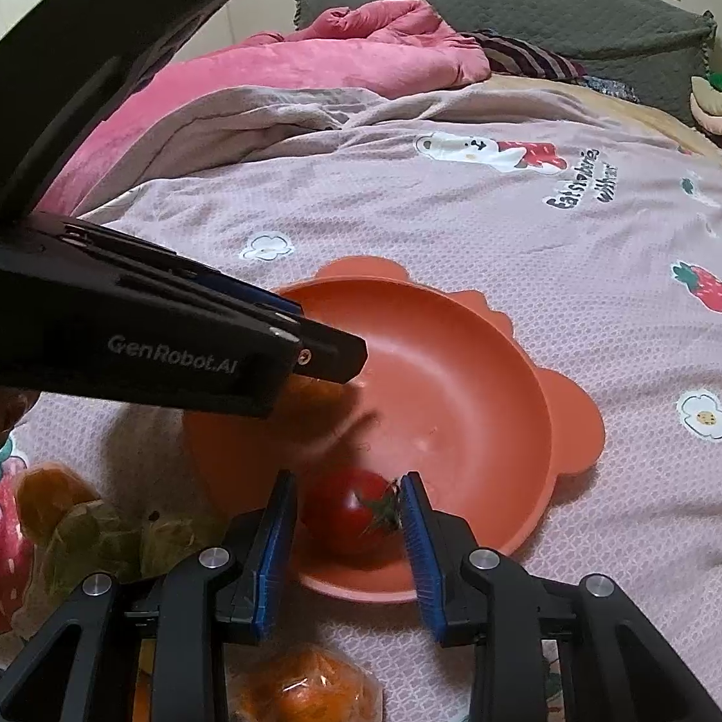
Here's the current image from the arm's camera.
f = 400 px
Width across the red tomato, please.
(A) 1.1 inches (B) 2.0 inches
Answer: (A) 1.1 inches
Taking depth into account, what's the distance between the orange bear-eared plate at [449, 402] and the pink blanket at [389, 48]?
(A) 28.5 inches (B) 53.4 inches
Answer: (A) 28.5 inches
